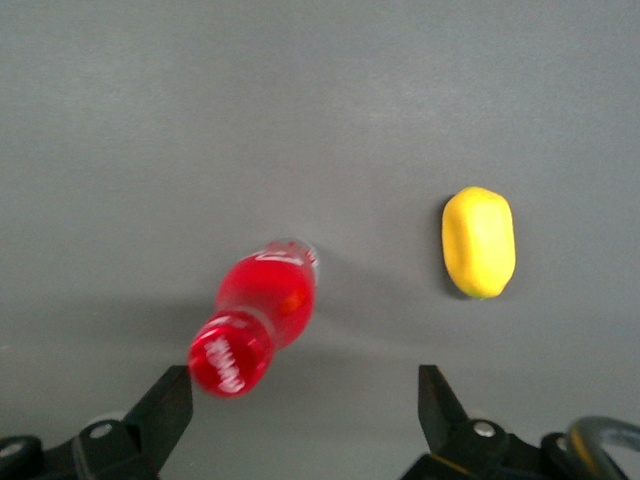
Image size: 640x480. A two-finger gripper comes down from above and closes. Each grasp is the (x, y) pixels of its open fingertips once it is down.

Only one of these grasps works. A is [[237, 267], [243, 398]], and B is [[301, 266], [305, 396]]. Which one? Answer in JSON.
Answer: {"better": "A", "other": "slips"}

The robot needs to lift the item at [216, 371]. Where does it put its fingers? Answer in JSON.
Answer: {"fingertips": [[192, 303], [292, 362]]}

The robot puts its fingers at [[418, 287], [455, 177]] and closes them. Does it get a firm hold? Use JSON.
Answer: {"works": false, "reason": "slips"}

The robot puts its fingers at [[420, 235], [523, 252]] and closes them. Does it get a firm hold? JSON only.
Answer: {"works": true}

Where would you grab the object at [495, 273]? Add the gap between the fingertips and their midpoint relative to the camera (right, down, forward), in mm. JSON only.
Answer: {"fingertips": [[420, 246], [523, 239]], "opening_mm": 82, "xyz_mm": [116, 2, 301]}

